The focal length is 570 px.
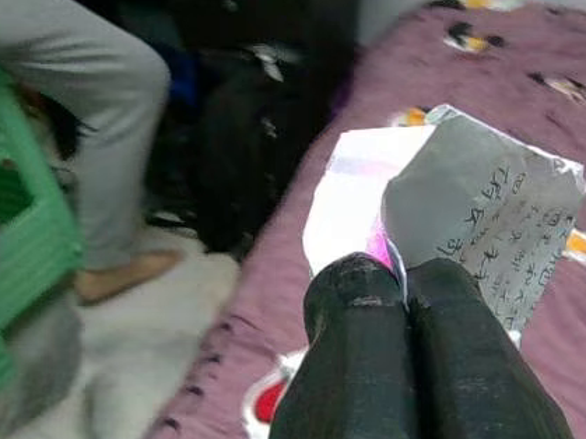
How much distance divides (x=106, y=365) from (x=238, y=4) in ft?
2.326

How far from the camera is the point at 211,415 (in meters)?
0.483

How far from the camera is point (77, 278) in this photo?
1087 millimetres

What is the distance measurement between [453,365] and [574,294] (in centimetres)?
61.1

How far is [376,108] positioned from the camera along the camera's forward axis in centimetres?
94.7

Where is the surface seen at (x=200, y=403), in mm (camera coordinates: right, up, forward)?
(-80, -161, 498)

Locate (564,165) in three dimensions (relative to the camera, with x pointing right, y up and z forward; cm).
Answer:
(6.2, 1.2, 12.7)

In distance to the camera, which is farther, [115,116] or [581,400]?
[115,116]

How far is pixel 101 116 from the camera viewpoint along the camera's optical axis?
3.226 feet

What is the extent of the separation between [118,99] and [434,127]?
0.940 meters

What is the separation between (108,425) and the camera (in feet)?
3.166

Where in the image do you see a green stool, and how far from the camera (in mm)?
[11, 263], 955 mm

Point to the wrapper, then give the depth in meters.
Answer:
(466, 213), 0.119 meters

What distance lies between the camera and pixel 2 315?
96.3cm

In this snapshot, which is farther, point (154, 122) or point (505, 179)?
point (154, 122)

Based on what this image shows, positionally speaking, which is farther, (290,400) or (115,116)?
(115,116)

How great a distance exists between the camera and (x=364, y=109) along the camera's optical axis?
0.946 m

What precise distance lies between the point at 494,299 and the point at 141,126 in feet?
3.104

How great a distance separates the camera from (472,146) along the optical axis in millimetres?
115
